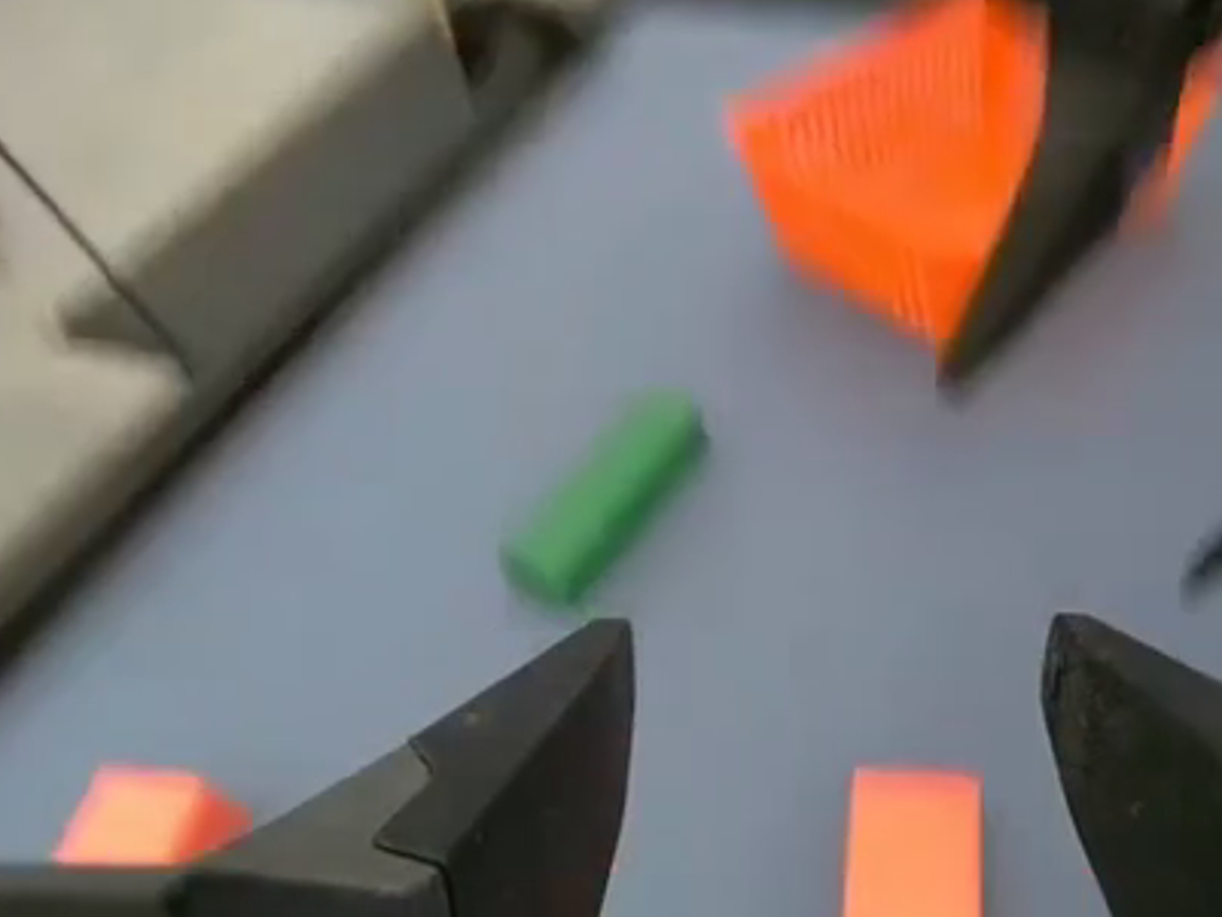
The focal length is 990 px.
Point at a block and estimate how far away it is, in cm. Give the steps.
Pixel: (909, 894)
Endpoints: (842, 904), (982, 904)
Size in the image = 982 - 842 = 140 px
Actual size ≈ 3.0 cm
Distance = focal length * actual size / size in the image = 990 * 3.0 / 140 = 21.2 cm
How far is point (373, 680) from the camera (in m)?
0.287
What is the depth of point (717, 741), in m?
0.261
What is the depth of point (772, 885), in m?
0.236
